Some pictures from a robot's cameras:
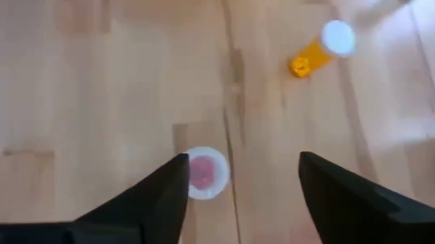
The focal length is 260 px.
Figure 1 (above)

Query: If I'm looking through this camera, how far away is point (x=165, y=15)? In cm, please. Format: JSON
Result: {"value_cm": 22.6}
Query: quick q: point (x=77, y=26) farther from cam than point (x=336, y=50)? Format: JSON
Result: {"value": true}
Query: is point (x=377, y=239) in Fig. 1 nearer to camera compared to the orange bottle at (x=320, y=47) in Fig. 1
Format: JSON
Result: {"value": true}
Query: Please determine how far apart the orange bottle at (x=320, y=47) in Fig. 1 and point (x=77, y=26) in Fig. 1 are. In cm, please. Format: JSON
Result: {"value_cm": 19.0}
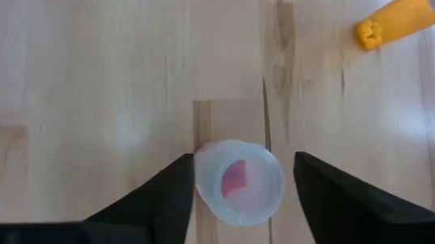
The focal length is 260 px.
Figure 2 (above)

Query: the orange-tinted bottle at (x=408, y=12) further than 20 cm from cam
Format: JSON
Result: {"value": false}
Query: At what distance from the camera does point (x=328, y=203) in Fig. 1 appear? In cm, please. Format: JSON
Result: {"value_cm": 8.3}
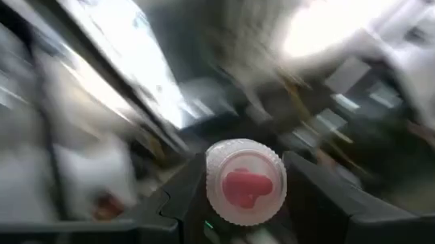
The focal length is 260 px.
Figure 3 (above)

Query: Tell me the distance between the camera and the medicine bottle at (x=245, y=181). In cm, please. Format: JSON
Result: {"value_cm": 9.4}
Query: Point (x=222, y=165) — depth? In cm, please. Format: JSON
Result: {"value_cm": 9.5}
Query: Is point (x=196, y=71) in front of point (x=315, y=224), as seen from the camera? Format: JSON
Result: {"value": false}
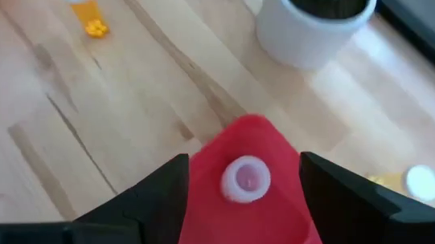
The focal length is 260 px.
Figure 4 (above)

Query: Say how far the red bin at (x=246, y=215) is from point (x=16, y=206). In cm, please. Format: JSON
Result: {"value_cm": 19.2}
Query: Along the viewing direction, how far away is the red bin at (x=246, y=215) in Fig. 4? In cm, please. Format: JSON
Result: {"value_cm": 22.9}
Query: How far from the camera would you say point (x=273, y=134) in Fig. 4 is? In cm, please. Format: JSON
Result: {"value_cm": 19.1}
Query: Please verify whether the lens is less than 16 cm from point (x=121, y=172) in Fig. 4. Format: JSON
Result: {"value": false}
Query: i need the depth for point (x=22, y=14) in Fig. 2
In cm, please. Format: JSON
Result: {"value_cm": 14.1}
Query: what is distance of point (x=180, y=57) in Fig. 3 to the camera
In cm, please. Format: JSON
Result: {"value_cm": 230.7}
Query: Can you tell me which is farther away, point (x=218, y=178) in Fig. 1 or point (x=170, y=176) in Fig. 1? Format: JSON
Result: {"value": "point (x=218, y=178) in Fig. 1"}
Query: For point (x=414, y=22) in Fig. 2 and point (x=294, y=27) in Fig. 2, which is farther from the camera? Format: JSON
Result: {"value": "point (x=294, y=27) in Fig. 2"}
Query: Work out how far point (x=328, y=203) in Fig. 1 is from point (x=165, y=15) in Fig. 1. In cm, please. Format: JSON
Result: {"value_cm": 20.2}
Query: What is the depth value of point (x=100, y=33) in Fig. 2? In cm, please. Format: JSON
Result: {"value_cm": 14.6}
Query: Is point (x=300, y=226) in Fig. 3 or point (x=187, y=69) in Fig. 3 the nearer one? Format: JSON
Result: {"value": "point (x=300, y=226) in Fig. 3"}
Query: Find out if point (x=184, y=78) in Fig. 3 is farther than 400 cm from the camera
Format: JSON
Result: {"value": false}
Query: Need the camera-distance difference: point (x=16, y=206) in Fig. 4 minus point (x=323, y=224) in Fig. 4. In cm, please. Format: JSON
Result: {"value_cm": 13.5}
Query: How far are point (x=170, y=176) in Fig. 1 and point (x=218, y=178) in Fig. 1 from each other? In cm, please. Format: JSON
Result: {"value_cm": 13.0}
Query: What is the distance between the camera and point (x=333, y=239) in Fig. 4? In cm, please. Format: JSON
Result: {"value_cm": 8.1}
